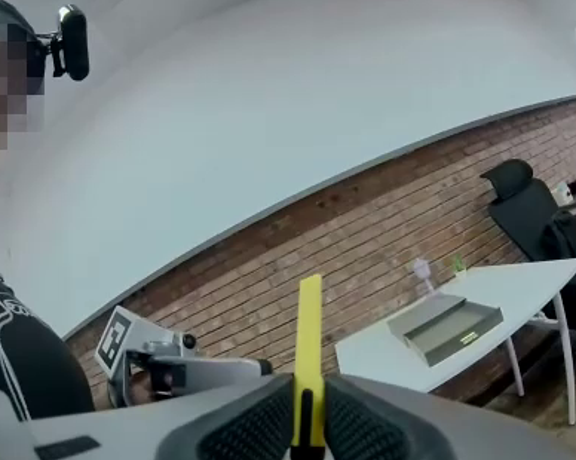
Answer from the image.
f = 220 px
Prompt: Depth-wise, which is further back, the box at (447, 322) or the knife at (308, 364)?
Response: The box

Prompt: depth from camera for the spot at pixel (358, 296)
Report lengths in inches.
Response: Roughly 38 inches

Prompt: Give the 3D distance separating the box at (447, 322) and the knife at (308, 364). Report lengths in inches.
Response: Roughly 24 inches

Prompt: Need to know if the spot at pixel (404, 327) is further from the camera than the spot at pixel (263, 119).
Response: No

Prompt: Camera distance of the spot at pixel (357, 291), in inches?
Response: Roughly 38 inches

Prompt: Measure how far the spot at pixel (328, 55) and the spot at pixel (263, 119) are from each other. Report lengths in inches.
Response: Roughly 22 inches

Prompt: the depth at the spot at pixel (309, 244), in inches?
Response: Roughly 41 inches

